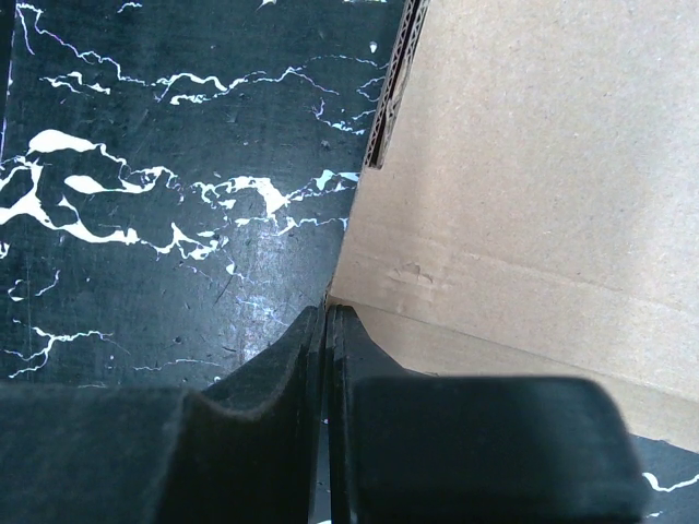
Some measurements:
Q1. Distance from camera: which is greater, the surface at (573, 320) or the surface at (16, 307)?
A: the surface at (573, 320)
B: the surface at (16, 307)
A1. B

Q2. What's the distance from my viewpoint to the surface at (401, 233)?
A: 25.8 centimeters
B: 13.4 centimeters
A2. B

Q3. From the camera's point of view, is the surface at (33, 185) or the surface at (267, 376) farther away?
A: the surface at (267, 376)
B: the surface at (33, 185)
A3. B

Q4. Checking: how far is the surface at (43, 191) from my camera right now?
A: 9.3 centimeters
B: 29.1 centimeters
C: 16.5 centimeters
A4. C

